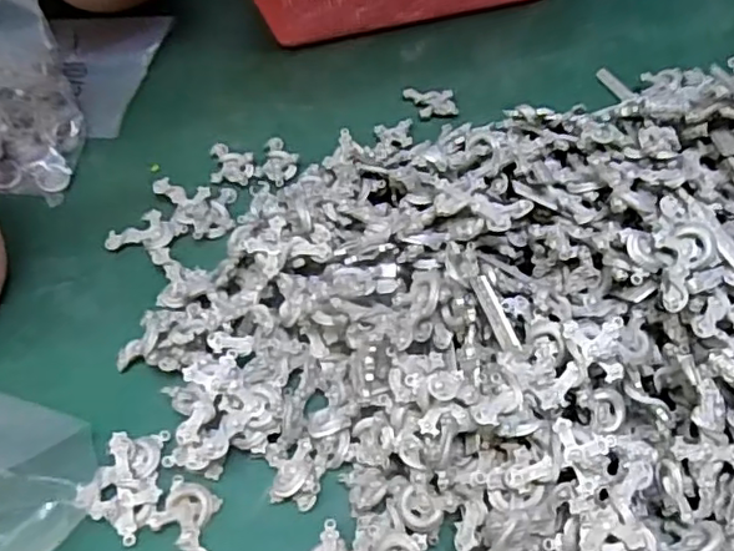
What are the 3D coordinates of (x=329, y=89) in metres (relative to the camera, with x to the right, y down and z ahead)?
(-0.029, -0.148, 0.570)

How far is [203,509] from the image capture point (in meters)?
0.36

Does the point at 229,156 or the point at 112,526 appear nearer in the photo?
the point at 112,526

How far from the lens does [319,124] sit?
0.55 meters

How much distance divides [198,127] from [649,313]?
0.36 meters

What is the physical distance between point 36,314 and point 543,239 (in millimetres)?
310

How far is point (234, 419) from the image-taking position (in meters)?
0.36

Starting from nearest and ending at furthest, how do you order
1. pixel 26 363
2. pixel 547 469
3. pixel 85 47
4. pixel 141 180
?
pixel 547 469 → pixel 26 363 → pixel 141 180 → pixel 85 47

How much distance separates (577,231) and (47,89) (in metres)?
0.41

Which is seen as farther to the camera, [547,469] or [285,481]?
[285,481]

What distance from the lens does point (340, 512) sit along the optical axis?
0.35m

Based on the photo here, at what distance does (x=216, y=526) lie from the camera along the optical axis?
353mm

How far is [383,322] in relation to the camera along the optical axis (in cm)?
35.3

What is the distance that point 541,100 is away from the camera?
1.774ft

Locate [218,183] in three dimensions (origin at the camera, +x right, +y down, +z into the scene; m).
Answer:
(-0.103, -0.064, 0.509)

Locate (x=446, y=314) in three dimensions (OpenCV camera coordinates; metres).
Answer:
(0.040, 0.020, 0.354)

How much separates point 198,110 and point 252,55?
2.89 inches

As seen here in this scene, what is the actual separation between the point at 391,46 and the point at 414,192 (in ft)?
0.79

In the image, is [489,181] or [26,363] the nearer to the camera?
[489,181]

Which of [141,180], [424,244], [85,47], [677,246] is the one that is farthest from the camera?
[85,47]

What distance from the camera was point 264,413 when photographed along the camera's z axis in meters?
0.36

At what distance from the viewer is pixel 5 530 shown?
1.162 feet

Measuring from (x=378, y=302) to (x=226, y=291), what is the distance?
11.4 cm
